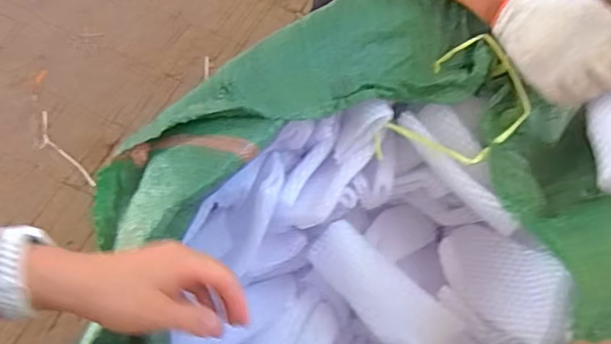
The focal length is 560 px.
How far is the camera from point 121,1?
6.069 ft

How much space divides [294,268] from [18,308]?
0.352m

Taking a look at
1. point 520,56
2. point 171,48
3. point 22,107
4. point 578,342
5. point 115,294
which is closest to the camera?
point 115,294

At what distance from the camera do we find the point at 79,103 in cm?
162.7

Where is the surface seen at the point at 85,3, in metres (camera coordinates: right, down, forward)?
(-0.743, -0.569, 1.816)

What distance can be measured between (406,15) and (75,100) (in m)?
1.290

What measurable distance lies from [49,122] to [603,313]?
149.5 cm

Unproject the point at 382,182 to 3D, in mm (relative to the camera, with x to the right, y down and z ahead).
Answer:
(83, 11, 608)

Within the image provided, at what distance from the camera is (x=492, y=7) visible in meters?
0.599

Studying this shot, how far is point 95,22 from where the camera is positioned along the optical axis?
5.874ft

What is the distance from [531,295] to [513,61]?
22.8 centimetres

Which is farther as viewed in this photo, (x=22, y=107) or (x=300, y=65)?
(x=22, y=107)

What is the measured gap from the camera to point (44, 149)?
152.2 centimetres

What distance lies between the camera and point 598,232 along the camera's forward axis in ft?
1.707

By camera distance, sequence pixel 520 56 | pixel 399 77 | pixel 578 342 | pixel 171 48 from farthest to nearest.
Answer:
pixel 171 48 > pixel 399 77 > pixel 520 56 > pixel 578 342

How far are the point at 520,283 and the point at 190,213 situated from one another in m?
0.318

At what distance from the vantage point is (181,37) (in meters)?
1.829

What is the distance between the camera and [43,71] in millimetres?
1645

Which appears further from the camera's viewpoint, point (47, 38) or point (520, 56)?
point (47, 38)

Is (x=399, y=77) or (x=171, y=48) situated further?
(x=171, y=48)

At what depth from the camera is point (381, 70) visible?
0.619 meters

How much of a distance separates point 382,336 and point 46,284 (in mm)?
331

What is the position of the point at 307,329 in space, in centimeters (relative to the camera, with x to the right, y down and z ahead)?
(0.2, 16.4, 59.1)
